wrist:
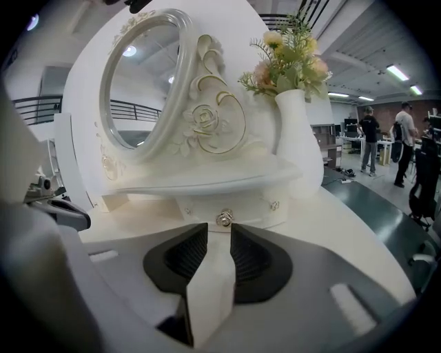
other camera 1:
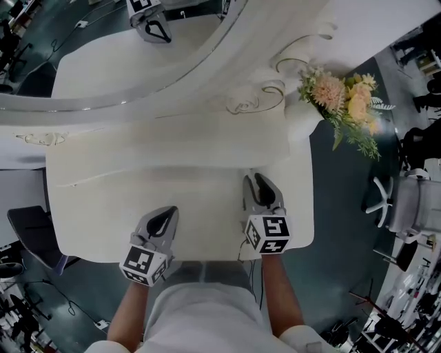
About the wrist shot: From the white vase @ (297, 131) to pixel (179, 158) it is 27.3 cm.
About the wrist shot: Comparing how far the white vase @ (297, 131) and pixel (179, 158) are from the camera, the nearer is the white vase @ (297, 131).
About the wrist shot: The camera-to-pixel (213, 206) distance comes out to 14.3 cm.
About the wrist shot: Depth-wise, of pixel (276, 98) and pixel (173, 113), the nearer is pixel (276, 98).
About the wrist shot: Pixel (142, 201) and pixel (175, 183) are 30.2 cm apart.
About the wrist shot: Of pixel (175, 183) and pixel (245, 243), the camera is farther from pixel (175, 183).
